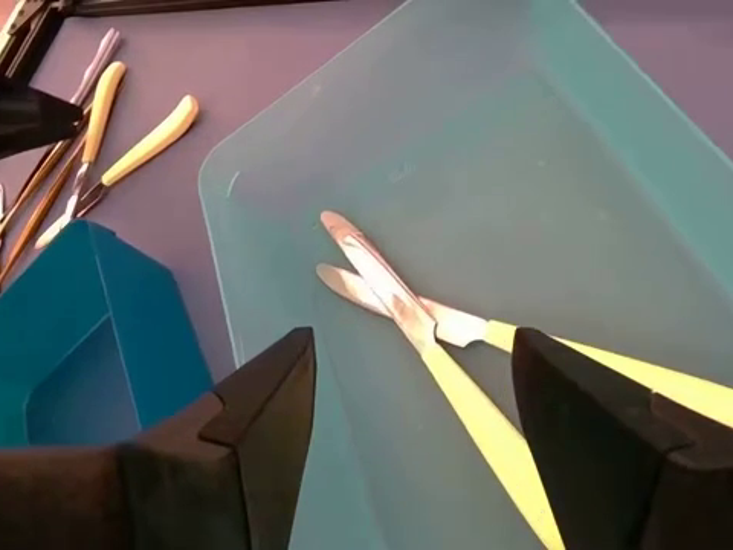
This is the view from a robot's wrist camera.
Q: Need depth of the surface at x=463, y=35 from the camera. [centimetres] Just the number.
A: 25.6
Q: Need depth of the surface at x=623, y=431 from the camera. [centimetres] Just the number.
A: 6.9
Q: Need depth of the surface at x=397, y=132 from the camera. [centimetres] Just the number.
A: 29.0
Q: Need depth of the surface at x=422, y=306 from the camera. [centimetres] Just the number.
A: 24.6
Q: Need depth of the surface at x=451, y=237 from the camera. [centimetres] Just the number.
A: 25.5
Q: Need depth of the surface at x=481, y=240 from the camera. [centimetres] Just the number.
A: 24.7
